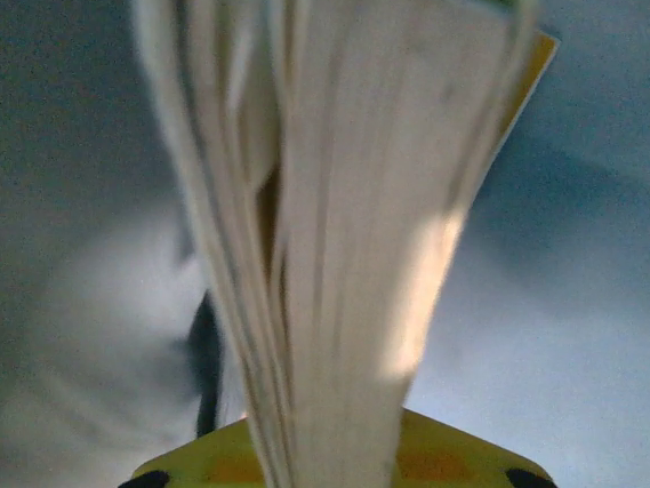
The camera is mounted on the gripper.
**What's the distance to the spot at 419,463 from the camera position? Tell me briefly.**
The camera is 0.069m from the spot at 419,463.

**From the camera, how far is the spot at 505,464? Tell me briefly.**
Looks like 0.063m.

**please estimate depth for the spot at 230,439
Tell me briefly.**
Its depth is about 0.072m.

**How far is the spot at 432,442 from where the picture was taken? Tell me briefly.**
About 0.071m.

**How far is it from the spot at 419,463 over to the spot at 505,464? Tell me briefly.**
I get 0.013m.

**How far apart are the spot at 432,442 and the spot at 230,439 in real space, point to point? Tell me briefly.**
The distance is about 0.033m.

